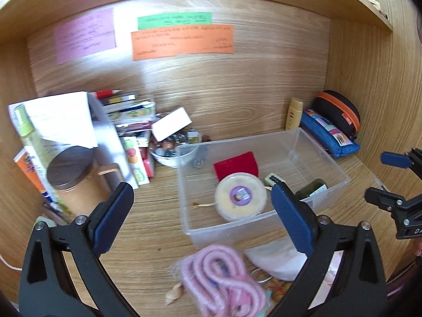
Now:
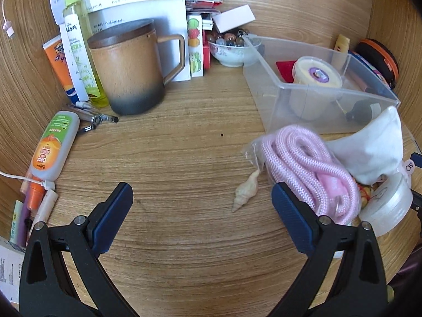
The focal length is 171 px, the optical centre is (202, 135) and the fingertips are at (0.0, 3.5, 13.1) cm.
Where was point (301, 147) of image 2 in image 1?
[217, 263]
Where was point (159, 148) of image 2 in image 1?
[115, 258]
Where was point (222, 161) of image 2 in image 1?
[158, 271]
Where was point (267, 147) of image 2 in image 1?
[185, 269]
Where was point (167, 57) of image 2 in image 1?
[112, 179]
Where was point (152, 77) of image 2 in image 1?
[101, 201]
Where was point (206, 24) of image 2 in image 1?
[141, 142]
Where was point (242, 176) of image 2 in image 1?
[172, 282]
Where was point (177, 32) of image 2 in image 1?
[115, 157]
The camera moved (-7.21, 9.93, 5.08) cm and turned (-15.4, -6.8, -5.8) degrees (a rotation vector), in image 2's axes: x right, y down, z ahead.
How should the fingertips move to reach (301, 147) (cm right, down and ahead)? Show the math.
Match in image 1: (217, 263)
Lens distortion: too large to triangulate
Depth by eye: about 15.2 cm
Right of the camera: about 9.9 cm
Down from the camera: about 1.2 cm
From the fingertips = (right, down, depth) - fingertips = (9.9, 1.2, 15.2) - (0.0, 3.5, 13.1) = (9.9, -2.3, 2.1) cm
Between the fingers? no
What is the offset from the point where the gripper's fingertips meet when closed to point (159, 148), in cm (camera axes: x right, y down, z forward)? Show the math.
Match in image 1: (115, 258)
Lens distortion: too large to triangulate
Depth by eye: about 18.4 cm
Right of the camera: about -4.8 cm
Down from the camera: about 1.4 cm
From the fingertips = (right, down, depth) - fingertips = (-4.8, 1.4, 18.4) - (0.0, 3.5, 13.1) = (-4.8, -2.1, 5.3) cm
Between the fingers? no
